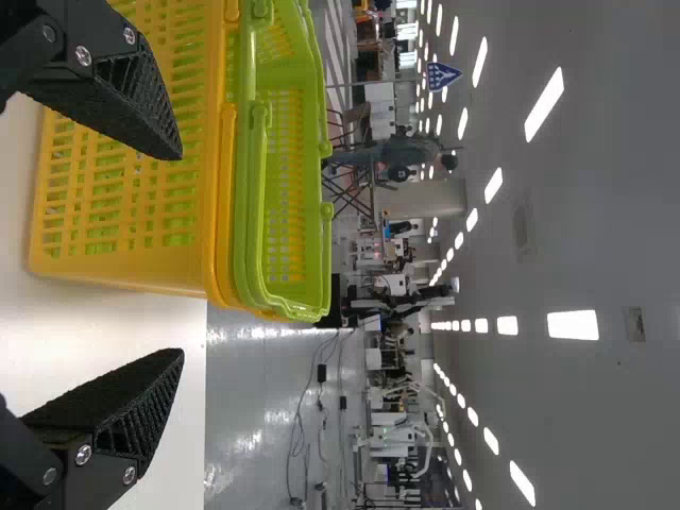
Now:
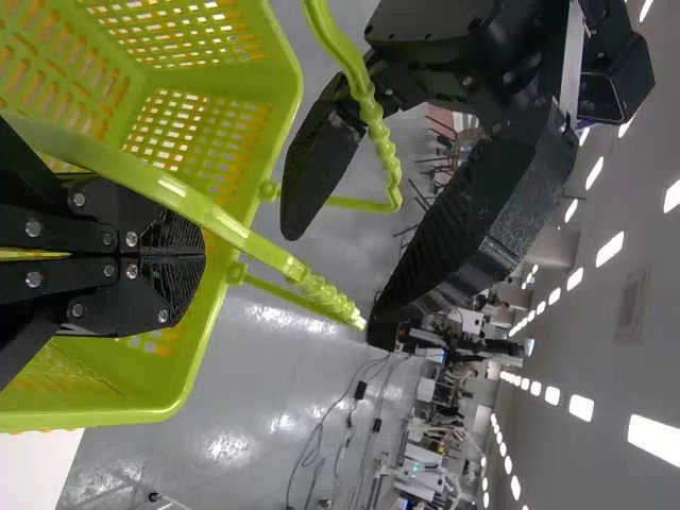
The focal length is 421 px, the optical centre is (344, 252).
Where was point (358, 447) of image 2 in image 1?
[333, 427]
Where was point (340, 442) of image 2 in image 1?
[318, 426]
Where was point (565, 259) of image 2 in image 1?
[459, 205]
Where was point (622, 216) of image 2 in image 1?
[495, 154]
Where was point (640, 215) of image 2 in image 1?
[509, 149]
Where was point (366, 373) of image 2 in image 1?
[321, 356]
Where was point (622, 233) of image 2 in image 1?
[499, 168]
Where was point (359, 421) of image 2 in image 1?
[328, 402]
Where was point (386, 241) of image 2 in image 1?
hidden
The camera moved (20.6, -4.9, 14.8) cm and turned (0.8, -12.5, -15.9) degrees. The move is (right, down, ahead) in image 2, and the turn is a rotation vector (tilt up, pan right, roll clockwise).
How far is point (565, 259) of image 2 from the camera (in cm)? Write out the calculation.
Match in image 1: (459, 205)
Lens distortion: small
With the camera's turn undone = (459, 205) rotated by (-0.8, 12.5, 15.9) degrees = (573, 257)
Shift in x = 573 − 565 = 8 px, too small to triangulate
Estimated depth ≈ 846.9 cm
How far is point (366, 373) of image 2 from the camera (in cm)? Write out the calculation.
Match in image 1: (321, 356)
Lens distortion: small
With the camera's turn undone = (321, 356) rotated by (-0.8, 12.5, 15.9) degrees = (383, 365)
Shift in x = 383 − 366 = 17 px
Pixels from centre = 383 − 344 = 39 px
Depth = (focal length × move right − pixels from centre × move ahead) / shift = (421 × 20.6 − 39 × 14.8) / 17 = (8672.6 − 577.2) / 17 = 8095.4 / 17 = 476.2 cm
